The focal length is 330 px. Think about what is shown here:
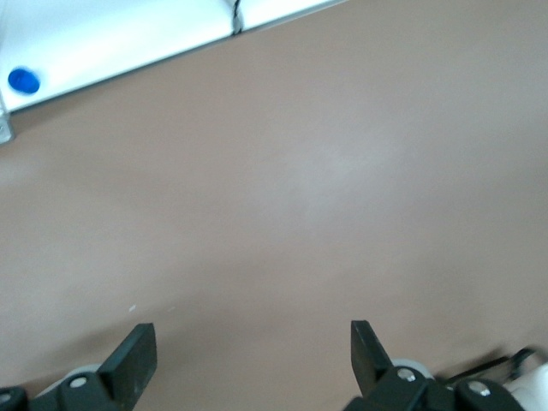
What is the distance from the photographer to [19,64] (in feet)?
1.75

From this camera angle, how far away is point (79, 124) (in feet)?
1.78

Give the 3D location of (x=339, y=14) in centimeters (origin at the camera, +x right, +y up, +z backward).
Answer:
(10.8, 32.8, -55.9)

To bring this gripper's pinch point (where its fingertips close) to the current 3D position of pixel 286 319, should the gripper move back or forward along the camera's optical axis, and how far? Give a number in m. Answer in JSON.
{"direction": "forward", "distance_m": 0.381}

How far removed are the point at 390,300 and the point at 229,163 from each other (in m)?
0.35

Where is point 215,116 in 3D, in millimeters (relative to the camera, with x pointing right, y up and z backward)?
(-101, 151, -549)

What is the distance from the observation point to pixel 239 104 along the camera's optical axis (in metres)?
0.55

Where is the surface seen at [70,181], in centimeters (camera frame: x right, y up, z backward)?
(-33.7, 4.1, -53.9)

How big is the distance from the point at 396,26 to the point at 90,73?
1.705ft

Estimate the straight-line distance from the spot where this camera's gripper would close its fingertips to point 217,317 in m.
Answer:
0.41

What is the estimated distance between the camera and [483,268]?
0.56m

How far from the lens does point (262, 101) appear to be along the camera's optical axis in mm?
552

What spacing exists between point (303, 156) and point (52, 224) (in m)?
0.43

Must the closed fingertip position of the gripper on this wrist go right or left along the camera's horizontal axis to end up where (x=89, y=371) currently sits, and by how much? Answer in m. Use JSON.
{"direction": "left", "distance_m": 0.053}

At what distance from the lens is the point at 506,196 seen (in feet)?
1.84

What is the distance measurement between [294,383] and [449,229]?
0.36 m

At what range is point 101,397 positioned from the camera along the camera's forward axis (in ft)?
0.30

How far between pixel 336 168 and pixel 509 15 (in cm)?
40.1

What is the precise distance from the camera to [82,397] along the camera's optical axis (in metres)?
0.10

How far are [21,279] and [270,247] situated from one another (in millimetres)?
407

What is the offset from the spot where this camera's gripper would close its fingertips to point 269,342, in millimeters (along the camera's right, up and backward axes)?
(-1, -163, -380)

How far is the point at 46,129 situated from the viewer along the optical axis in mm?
540
